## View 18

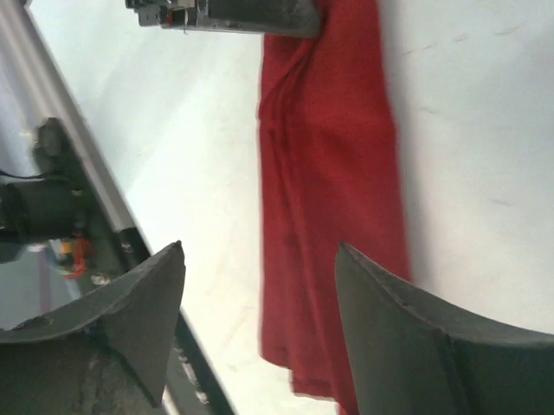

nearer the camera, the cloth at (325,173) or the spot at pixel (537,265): the spot at pixel (537,265)
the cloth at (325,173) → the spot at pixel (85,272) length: 0.300 m
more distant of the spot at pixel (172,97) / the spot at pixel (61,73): the spot at pixel (61,73)
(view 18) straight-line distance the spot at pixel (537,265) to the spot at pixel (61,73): 0.446 m
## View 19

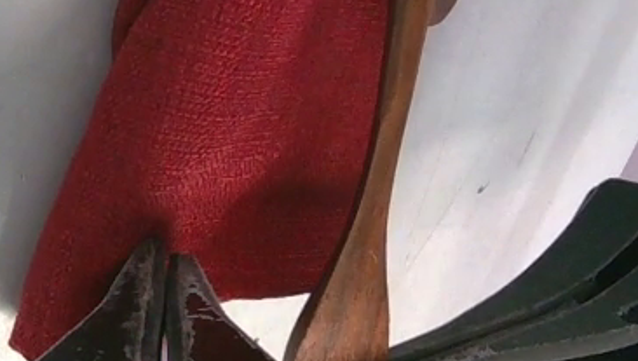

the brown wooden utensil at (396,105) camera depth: 0.146 m
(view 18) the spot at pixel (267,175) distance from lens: 0.261 m
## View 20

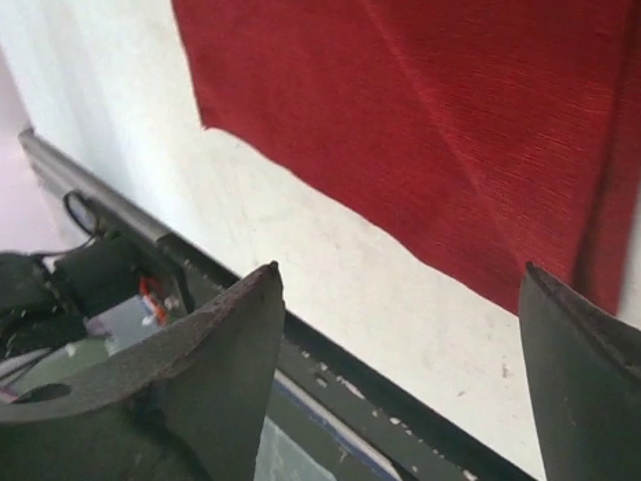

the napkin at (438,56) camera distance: 0.189 m
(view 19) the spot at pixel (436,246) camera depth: 0.348 m
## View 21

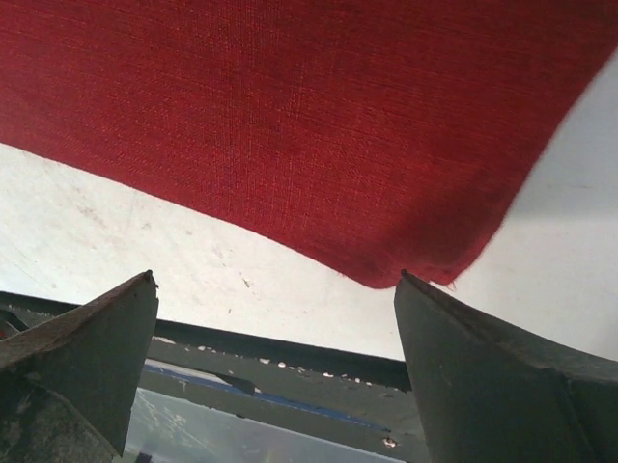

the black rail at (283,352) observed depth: 0.276 m
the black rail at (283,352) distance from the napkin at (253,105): 0.184 m
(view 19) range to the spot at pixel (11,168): 0.120 m
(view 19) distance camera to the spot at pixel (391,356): 0.179 m
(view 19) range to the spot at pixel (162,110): 0.121 m
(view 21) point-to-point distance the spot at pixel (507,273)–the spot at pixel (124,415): 0.141 m
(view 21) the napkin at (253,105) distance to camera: 0.139 m
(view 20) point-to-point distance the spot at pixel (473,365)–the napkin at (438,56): 0.140 m
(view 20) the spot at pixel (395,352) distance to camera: 0.309 m
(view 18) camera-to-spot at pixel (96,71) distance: 0.355 m
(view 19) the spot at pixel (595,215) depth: 0.228 m
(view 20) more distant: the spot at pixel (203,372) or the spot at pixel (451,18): the spot at pixel (451,18)
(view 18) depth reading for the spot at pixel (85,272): 0.394 m
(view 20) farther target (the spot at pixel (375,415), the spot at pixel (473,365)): the spot at pixel (375,415)
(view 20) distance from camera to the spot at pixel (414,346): 0.292 m
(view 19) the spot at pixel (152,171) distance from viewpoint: 0.124 m
